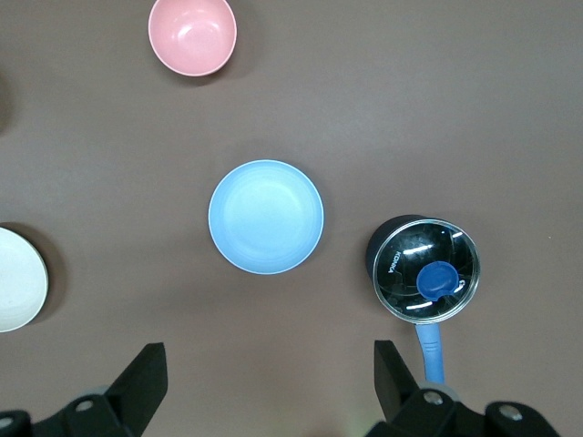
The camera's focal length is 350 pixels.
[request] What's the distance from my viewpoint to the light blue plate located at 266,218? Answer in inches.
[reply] 24.5 inches
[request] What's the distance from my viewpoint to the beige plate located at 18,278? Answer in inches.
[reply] 24.5 inches
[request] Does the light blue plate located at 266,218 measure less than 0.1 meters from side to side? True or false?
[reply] false
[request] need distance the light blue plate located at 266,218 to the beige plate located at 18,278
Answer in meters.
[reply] 0.456 meters
